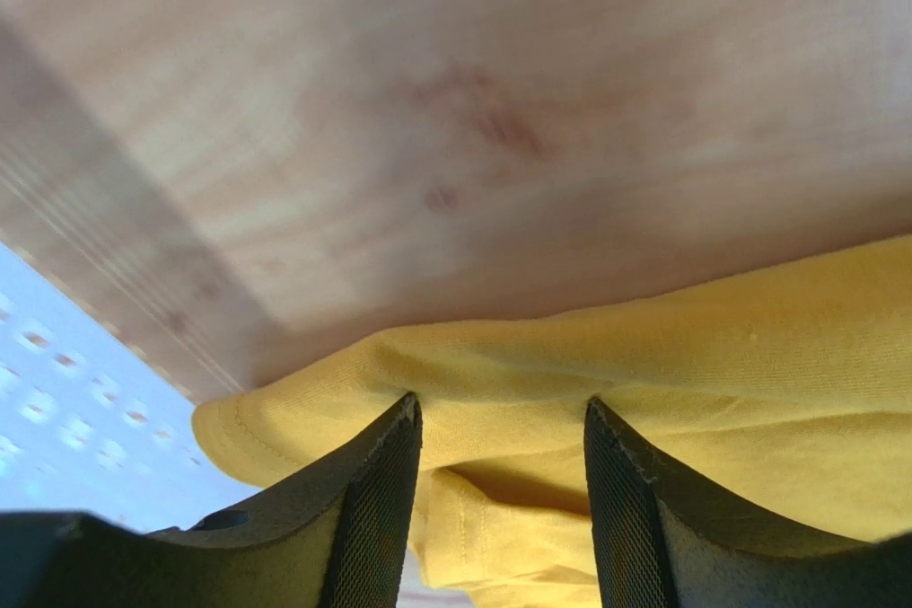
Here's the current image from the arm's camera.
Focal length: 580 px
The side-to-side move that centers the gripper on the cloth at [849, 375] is 6.6 centimetres right.
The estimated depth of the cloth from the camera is 10.9 centimetres.
